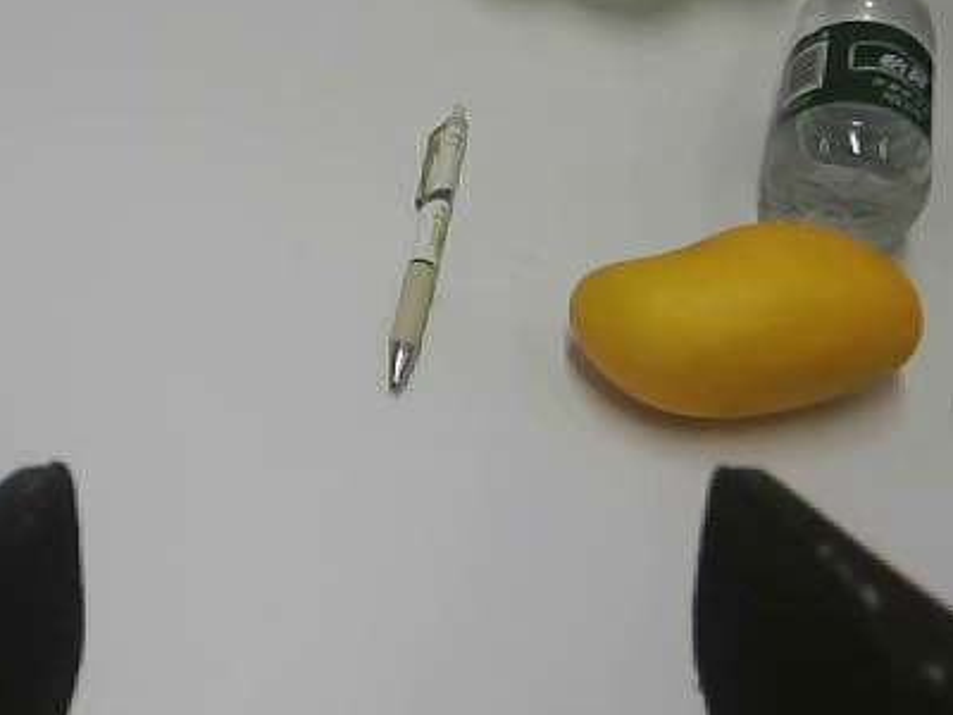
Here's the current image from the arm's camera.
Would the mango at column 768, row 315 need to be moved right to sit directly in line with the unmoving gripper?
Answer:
Nope.
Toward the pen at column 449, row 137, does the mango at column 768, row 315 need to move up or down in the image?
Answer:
Up.
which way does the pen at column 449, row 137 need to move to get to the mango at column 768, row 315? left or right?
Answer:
Right.
